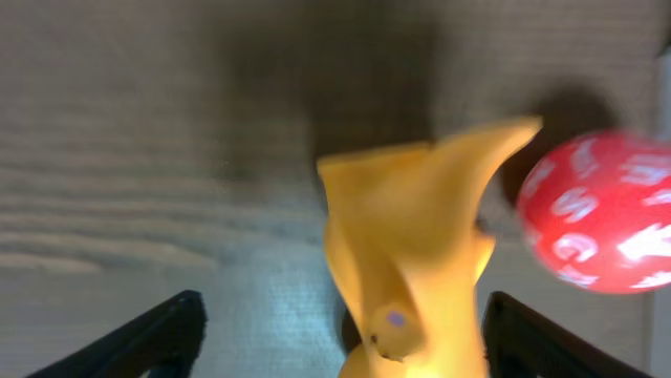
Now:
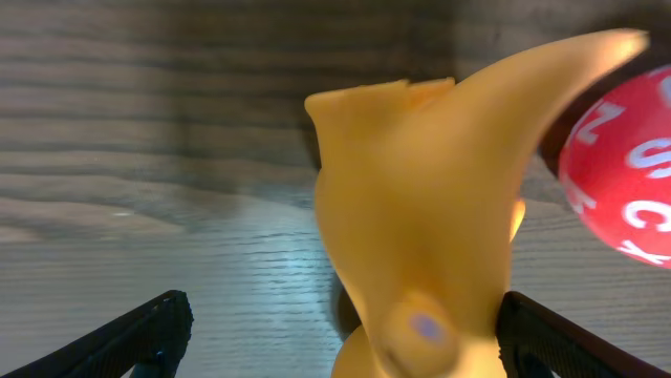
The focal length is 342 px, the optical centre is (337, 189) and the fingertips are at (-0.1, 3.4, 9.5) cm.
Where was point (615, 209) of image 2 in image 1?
[549, 245]
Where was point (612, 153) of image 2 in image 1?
[543, 204]
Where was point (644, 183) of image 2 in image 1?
[563, 226]
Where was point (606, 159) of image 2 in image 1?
[539, 208]
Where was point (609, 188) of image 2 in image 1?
[543, 229]
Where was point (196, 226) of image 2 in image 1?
[230, 260]
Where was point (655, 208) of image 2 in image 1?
[573, 244]
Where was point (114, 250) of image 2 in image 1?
[161, 278]
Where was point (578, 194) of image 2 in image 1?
[525, 235]
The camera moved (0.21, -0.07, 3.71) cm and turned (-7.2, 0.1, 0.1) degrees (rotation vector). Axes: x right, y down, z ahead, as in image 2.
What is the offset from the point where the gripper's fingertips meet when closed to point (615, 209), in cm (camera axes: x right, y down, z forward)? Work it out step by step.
Same point in image 1: (549, 245)
Lens distortion: small
Without the rotation = (549, 245) rotated by (7.2, -0.1, -0.1) degrees = (546, 201)
Disparity in x = 546 - 615 = -69 px
Pixels from centre = 546 - 337 = 209 px
Depth = (focal length * move right - pixels from centre * move ahead) / disparity = (342 * 0.21 - 209 * 3.71) / (-69) = (71.82 - 775.39) / (-69) = -703.57 / (-69) = 10.2 cm
Right of the camera = (x - centre x) * depth / focal length = (615 - 337) * 10.2 / 342 = 8.3 cm
Down from the camera = (y - centre y) * depth / focal length = (209 - 189) * 10.2 / 342 = 0.6 cm
Offset = (right, down, depth) - fingertips = (8.3, 0.6, 10.2) - (-0.1, 3.4, 9.5) = (8.4, -2.8, 0.7) cm
Would the fingertips close on that exact spot? no
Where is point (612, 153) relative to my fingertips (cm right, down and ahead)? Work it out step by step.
Same point in image 1: (543, 204)
Lens distortion: small
Without the rotation = (543, 204) rotated by (7.2, -0.1, -0.1) degrees = (543, 161)
Disparity in x = 543 - 612 = -69 px
Pixels from centre = 543 - 337 = 206 px
Depth = (focal length * move right - pixels from centre * move ahead) / disparity = (342 * 0.21 - 206 * 3.71) / (-69) = (71.82 - 764.26) / (-69) = -692.44 / (-69) = 10.0 cm
Right of the camera: about 8.2 cm
Down from the camera: about -1.1 cm
Offset = (right, down, depth) - fingertips = (8.2, -1.1, 10.0) - (-0.1, 3.4, 9.5) = (8.3, -4.5, 0.5) cm
Would the fingertips close on that exact spot? no
